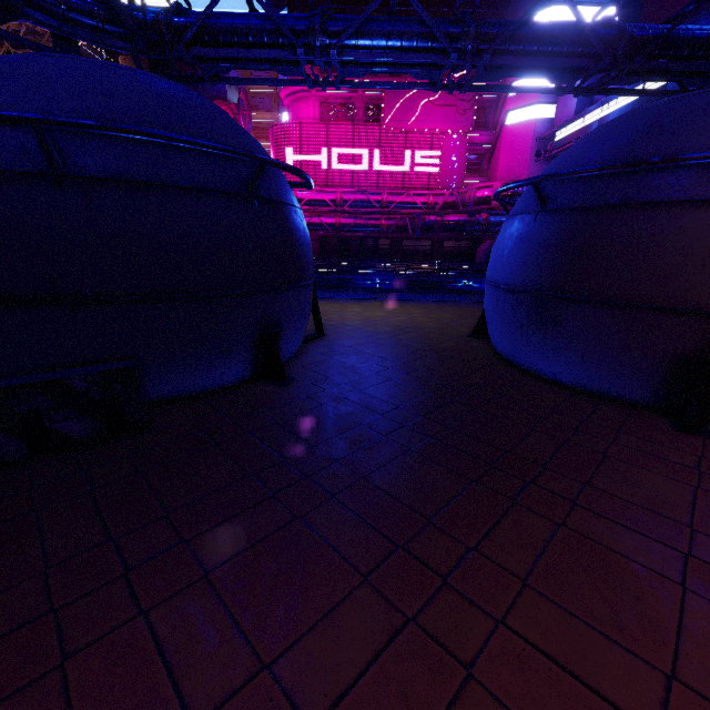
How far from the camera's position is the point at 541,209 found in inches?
273

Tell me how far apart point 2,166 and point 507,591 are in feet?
22.9

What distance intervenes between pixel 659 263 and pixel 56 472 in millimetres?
8366

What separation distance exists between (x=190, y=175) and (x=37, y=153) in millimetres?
1725

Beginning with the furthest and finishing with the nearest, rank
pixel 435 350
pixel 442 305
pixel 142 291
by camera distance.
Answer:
pixel 442 305 → pixel 435 350 → pixel 142 291

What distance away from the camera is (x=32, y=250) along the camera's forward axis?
14.3ft

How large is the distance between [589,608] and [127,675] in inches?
123

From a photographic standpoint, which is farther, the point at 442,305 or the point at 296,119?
the point at 296,119

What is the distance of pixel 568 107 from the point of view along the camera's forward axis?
31.1 meters

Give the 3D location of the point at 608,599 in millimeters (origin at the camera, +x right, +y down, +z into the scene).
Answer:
(1908, 1841, 2672)

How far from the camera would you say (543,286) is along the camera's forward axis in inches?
262

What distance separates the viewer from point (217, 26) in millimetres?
11531

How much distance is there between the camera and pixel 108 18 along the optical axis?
11.2 m

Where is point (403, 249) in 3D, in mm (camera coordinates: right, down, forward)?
(5952, -13066, 43781)

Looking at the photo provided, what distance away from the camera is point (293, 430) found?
494 cm

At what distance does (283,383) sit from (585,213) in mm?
6047

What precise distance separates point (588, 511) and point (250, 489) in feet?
11.3

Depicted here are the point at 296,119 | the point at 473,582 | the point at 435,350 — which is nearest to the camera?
the point at 473,582

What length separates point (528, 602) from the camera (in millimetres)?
2629

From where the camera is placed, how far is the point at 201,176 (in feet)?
17.4

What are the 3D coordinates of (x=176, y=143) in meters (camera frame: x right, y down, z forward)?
(-2.30, -2.73, 4.59)

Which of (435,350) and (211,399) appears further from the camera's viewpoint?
(435,350)

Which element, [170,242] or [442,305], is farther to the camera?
[442,305]
